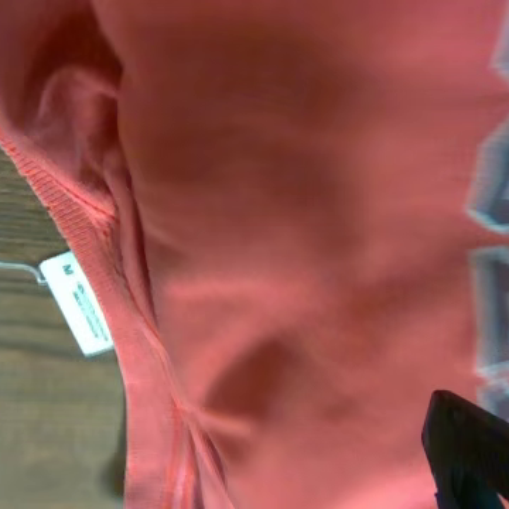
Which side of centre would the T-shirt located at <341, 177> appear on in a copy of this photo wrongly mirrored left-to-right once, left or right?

left

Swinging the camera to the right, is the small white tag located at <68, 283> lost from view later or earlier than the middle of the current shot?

earlier

